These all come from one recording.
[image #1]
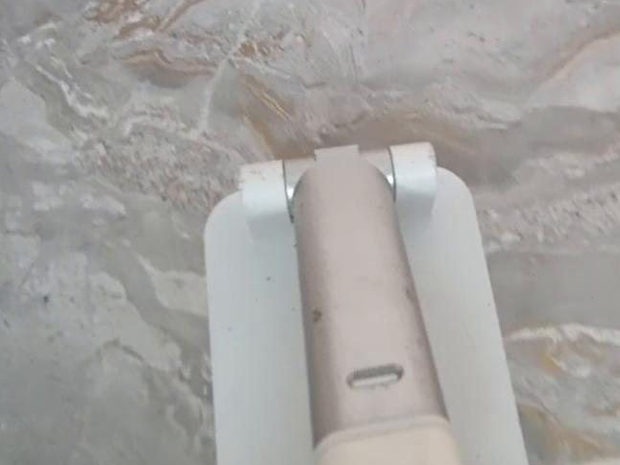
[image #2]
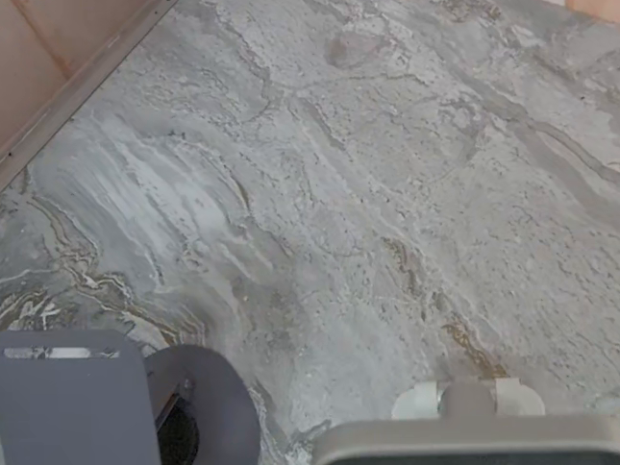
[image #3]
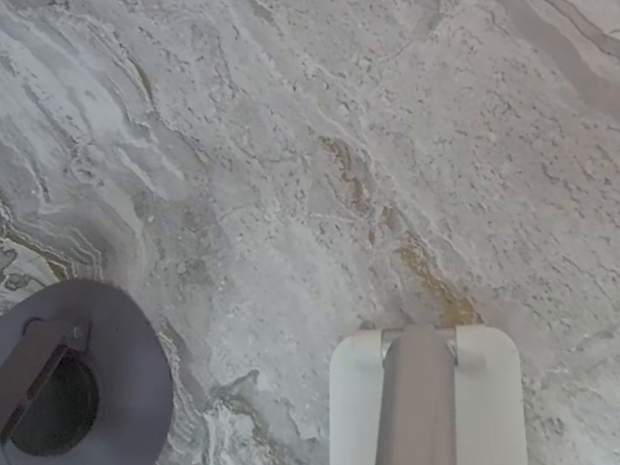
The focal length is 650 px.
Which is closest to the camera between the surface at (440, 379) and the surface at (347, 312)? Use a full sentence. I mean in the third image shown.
Weighing the surface at (440, 379) against the surface at (347, 312) for camera distance, the nearer is the surface at (440, 379).
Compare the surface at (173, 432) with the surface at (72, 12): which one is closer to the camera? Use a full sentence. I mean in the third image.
Out of the surface at (173, 432) and the surface at (72, 12), closest to the camera is the surface at (173, 432).
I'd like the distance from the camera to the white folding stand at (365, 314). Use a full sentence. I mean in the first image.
Relative to the camera, the white folding stand at (365, 314) sits at a depth of 0.116 metres.
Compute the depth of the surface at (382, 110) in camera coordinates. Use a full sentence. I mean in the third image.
As far as I can tell, the surface at (382, 110) is 0.259 metres from the camera.
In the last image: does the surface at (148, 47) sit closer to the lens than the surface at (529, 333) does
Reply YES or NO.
NO
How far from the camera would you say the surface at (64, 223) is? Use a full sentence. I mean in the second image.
The surface at (64, 223) sits 0.381 metres from the camera.
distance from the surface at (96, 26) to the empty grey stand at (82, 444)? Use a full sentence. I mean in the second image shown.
The surface at (96, 26) and the empty grey stand at (82, 444) sit about 0.339 metres from each other.
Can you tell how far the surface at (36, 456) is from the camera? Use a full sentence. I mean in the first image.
As far as I can tell, the surface at (36, 456) is 0.197 metres from the camera.
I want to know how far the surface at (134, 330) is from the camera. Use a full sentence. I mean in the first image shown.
Seen from the camera, the surface at (134, 330) lies at a depth of 0.206 metres.
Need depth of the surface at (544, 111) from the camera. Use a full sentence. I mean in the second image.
The surface at (544, 111) sits 0.343 metres from the camera.
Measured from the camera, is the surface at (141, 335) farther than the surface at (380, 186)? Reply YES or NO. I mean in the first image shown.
YES
